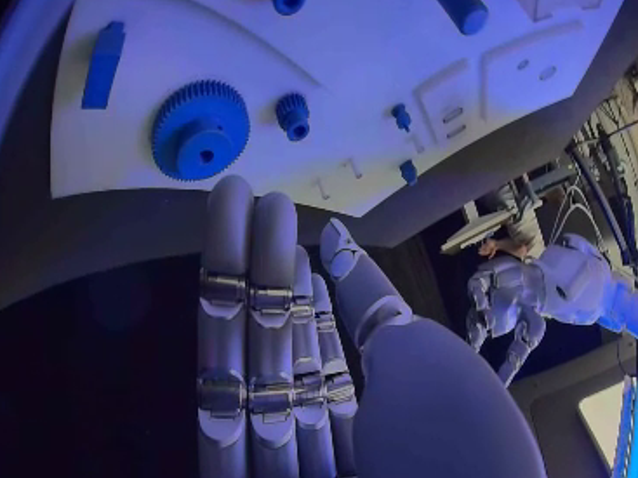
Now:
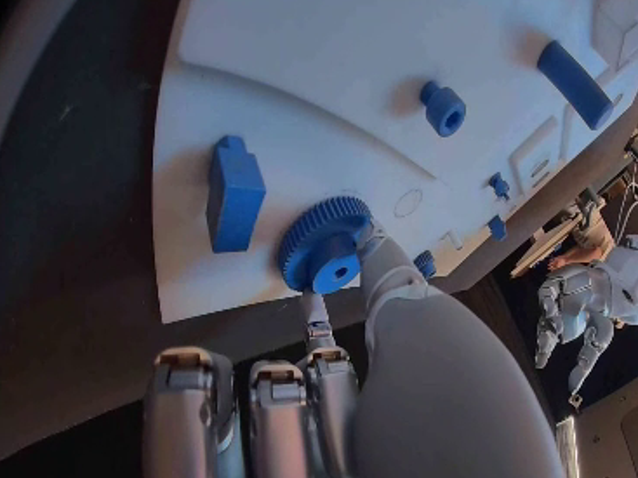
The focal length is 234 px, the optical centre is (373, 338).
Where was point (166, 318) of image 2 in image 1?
[55, 193]
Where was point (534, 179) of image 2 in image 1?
[448, 128]
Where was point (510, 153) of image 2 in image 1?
[414, 86]
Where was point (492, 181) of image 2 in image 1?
[395, 111]
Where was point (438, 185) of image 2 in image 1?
[325, 94]
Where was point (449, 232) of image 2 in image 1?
[350, 159]
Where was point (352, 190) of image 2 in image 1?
[222, 77]
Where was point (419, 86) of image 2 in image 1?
out of view
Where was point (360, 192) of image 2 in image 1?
[232, 80]
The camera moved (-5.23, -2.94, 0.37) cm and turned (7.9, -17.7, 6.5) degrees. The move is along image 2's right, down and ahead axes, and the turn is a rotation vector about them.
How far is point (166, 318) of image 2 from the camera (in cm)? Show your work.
Match in image 1: (55, 193)
Lens distortion: too large to triangulate
Estimated depth: about 10.6 cm
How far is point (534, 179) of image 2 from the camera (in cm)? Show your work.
Match in image 1: (448, 128)
Lens distortion: too large to triangulate
Estimated depth: about 20.8 cm
